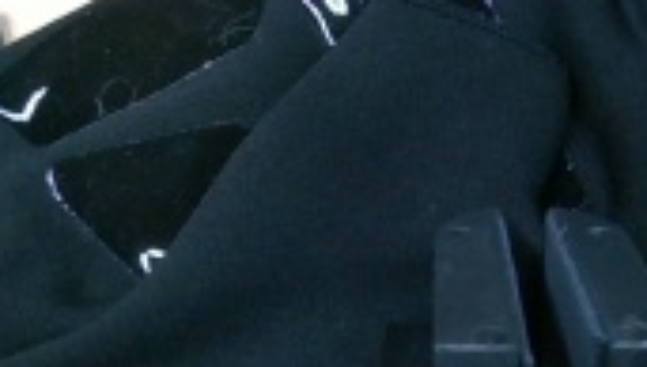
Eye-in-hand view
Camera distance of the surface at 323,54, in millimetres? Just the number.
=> 119
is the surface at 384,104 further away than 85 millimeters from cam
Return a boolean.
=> True
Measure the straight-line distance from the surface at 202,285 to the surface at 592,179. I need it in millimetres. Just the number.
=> 53
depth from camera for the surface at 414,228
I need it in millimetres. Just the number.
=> 104
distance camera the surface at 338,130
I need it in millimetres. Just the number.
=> 111
